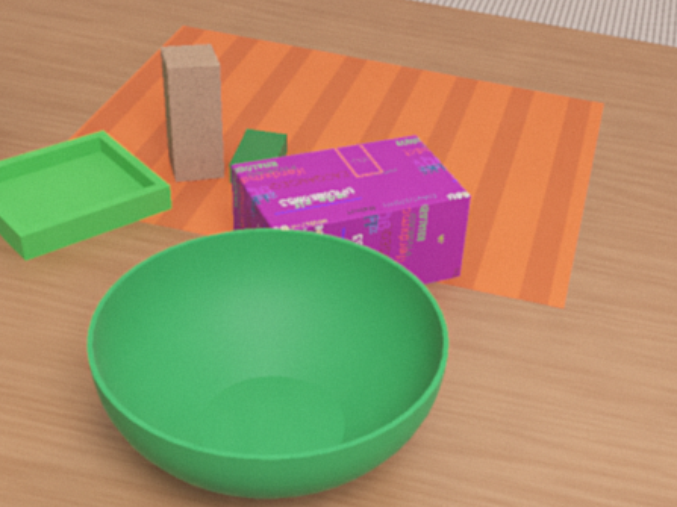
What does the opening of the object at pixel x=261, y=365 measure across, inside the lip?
about 16.9 centimetres
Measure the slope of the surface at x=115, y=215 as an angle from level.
about 90°
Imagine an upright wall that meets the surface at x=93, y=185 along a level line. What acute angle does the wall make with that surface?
about 90°
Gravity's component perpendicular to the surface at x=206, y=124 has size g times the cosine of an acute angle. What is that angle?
about 90°
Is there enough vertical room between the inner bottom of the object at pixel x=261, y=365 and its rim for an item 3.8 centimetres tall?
yep
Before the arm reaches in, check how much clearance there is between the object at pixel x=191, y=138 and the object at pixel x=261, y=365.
about 16.1 centimetres
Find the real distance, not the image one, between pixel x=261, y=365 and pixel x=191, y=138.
about 20.7 centimetres
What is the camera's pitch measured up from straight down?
about 54°
